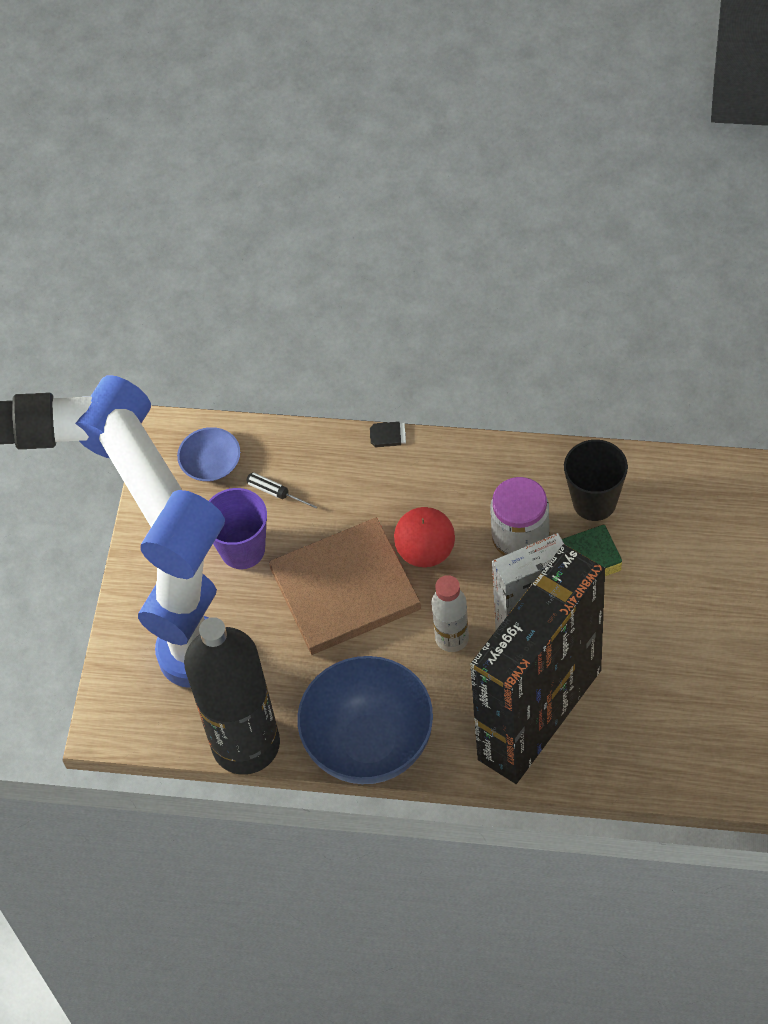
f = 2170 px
- measured distance the plug at x=387, y=434 to the cup at x=595, y=478 (metres): 0.29
- camera-to-bowl at x=208, y=454 distance (metres): 2.97
- the box at x=344, y=585 distance from the bowl at x=208, y=454 (metres): 0.29
- farther target (the surface at x=730, y=191, the cup at x=595, y=478): surface at x=730, y=191
- the surface at x=498, y=121 to the surface at x=445, y=174 straight line (metres): 0.17
